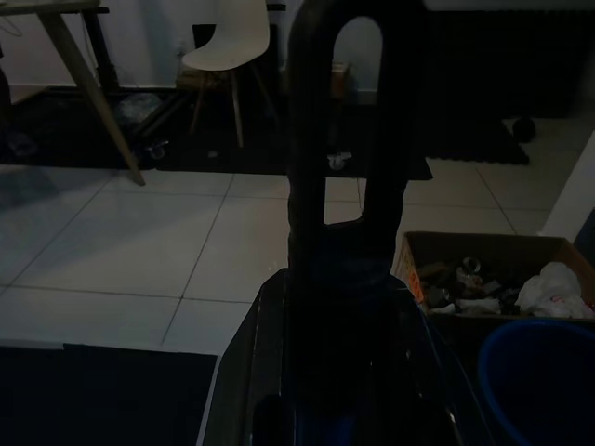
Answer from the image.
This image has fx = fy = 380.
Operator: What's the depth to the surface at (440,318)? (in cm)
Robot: About 82.7 centimetres from the camera.
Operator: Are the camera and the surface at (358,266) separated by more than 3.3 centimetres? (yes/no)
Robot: yes
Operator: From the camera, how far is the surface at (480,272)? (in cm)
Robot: About 104.4 centimetres.
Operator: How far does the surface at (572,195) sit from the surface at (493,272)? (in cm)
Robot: Approximately 28.9 centimetres.
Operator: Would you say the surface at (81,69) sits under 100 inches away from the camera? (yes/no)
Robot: yes
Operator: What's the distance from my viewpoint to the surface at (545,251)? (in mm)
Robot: Roughly 1017 millimetres.
